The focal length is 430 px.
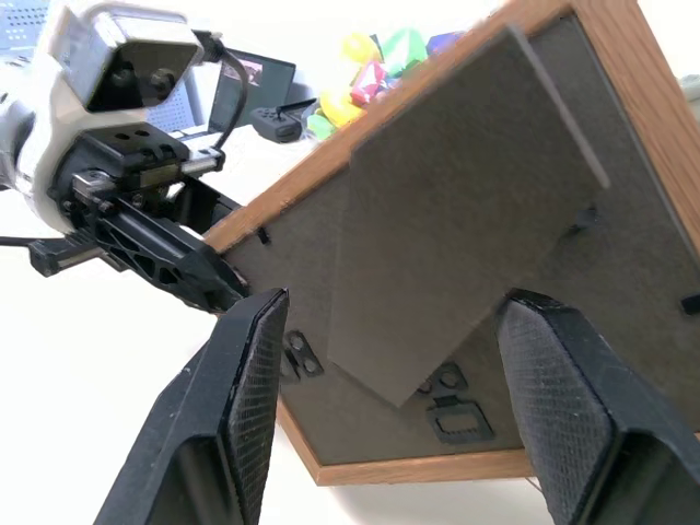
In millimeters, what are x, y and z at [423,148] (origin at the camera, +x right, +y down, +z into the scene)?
(18, -26, 98)

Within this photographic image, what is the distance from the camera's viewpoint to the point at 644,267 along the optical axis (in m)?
0.10

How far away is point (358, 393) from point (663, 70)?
147 millimetres

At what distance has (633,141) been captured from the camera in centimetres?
9.4

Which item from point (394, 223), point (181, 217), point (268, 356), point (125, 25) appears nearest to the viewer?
point (268, 356)

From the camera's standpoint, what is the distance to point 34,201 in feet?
0.59

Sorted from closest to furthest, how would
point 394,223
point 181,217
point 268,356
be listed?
1. point 268,356
2. point 394,223
3. point 181,217

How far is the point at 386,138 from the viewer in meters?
0.10

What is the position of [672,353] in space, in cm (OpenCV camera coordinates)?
(8.4, 2.4, 10.9)

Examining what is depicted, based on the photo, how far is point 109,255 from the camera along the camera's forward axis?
183 mm

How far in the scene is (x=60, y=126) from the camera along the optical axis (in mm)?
168

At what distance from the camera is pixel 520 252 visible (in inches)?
3.81

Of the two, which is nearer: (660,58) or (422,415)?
(660,58)

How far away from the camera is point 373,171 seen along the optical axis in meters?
0.11

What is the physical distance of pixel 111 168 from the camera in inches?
6.67

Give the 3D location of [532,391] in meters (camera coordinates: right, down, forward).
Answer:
(0.036, 0.025, 0.083)

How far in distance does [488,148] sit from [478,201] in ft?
0.04

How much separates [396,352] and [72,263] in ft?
0.45

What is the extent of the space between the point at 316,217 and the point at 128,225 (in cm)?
8.0

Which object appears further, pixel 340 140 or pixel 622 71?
pixel 340 140

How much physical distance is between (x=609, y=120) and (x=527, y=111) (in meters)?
0.02

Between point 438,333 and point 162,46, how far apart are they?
149 millimetres

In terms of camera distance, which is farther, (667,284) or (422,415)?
(422,415)
